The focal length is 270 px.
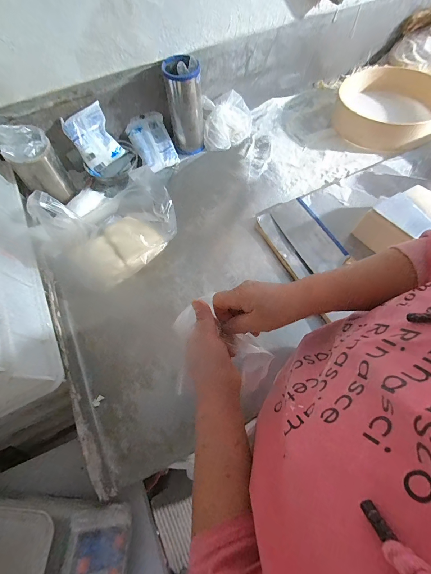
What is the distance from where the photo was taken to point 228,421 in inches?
12.13

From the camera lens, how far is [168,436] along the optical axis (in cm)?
48.4

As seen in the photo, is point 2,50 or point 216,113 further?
point 216,113

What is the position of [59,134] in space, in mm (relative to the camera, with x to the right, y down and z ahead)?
(-398, -392, 700)

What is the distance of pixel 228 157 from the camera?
0.830 metres

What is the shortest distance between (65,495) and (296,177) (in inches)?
35.09

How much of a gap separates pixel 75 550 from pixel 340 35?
1.430 metres

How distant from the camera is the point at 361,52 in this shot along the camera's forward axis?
97.9 centimetres

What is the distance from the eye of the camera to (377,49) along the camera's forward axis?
99.5 cm

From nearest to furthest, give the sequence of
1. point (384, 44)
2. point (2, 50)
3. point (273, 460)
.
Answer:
point (273, 460)
point (2, 50)
point (384, 44)

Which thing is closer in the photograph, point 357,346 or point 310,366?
point 357,346

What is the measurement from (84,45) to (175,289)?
1.837 ft

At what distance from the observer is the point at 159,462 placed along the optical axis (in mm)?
472

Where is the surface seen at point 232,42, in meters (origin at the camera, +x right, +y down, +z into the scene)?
(0.045, -0.655, 0.732)

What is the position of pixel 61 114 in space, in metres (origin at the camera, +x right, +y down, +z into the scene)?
(-0.378, -0.423, 0.670)

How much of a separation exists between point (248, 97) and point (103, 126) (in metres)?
0.475

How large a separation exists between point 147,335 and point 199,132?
608mm

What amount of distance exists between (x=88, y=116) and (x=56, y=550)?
848 mm

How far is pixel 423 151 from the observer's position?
817 mm

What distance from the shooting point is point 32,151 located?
0.598m

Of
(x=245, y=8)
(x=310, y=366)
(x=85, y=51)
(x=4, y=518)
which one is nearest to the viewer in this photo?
(x=310, y=366)

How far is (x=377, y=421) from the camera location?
7.17 inches

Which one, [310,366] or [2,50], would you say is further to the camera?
[2,50]
